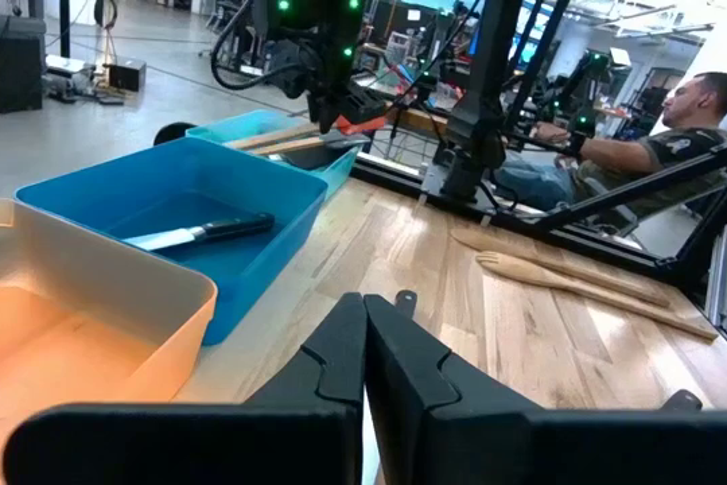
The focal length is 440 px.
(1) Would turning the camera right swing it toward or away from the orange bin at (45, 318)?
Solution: away from
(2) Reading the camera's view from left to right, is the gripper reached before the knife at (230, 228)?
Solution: no
